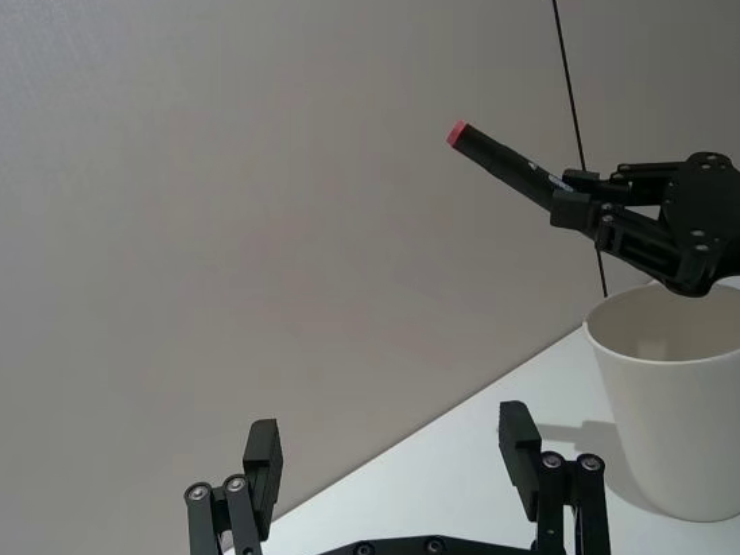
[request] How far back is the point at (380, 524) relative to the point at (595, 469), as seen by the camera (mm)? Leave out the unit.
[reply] 225
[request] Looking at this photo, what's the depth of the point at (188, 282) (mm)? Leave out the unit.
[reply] 341
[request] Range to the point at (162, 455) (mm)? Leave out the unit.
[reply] 352
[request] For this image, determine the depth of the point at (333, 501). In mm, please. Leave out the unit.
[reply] 399
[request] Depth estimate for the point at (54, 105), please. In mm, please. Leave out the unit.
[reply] 290
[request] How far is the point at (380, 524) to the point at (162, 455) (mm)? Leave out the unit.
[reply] 153
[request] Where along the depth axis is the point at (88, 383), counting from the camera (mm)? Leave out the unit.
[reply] 323
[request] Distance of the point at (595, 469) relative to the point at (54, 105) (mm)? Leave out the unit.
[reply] 315
